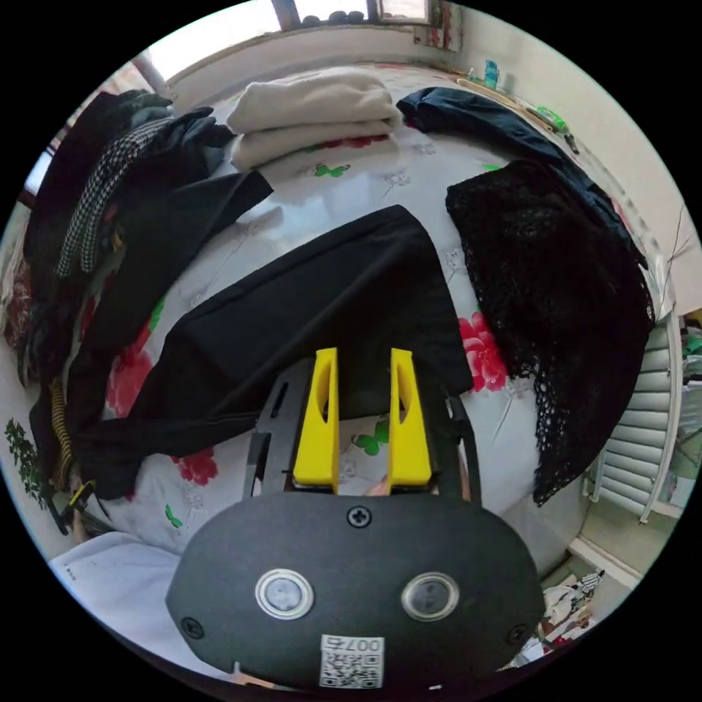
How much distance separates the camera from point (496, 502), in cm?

17.1

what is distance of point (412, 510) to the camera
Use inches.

1.7

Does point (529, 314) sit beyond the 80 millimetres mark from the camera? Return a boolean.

true

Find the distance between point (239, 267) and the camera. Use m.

0.250

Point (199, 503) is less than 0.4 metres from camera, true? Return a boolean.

true

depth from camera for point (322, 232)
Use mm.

247

